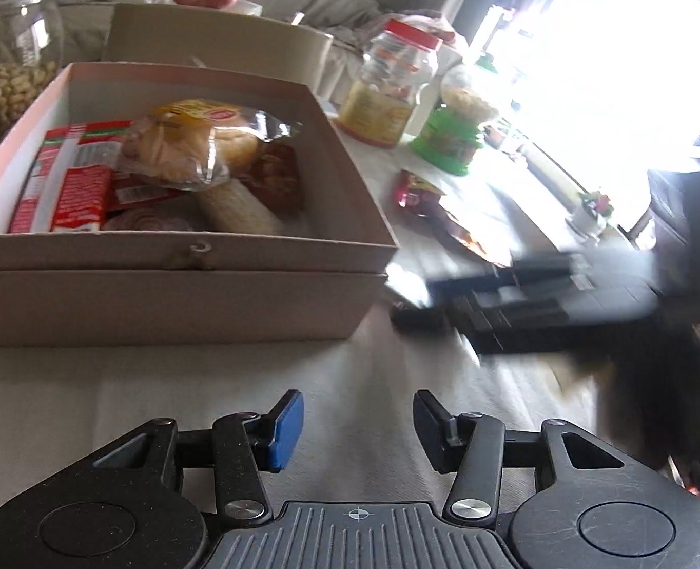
The picture puts the point at (212, 402) at a depth of 6.1 in.
The range from the camera to the point at (408, 230) is 12.3 in.
The offset in depth of the point at (633, 118) relative to the point at (438, 374) is 73.7 in.
From the viewpoint of this photo, the point at (388, 329) is 8.9 in away.
For the point at (52, 249) versus the point at (558, 228), closer to the camera is the point at (52, 249).
The estimated distance from the point at (52, 249) to the point at (388, 329) is 7.1 in.
The segment joining the point at (558, 228) and the point at (633, 118) has a length of 46.4 in.
